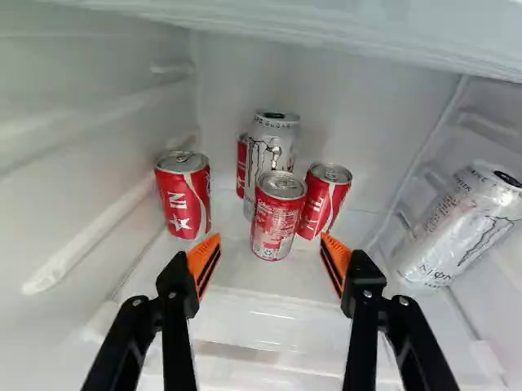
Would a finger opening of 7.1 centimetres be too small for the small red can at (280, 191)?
No
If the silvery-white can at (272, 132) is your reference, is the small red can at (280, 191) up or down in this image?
Down
